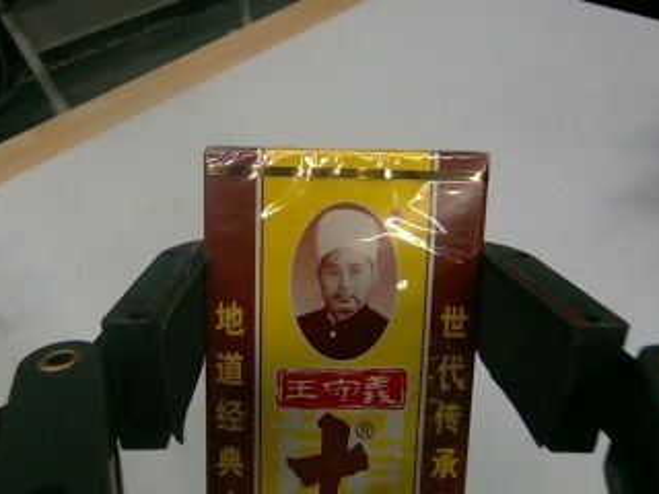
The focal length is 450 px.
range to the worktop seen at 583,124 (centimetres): 32.1
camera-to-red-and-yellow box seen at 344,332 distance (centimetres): 9.1
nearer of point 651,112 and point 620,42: point 651,112
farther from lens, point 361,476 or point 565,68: point 565,68
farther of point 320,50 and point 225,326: point 320,50
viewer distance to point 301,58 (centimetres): 40.0
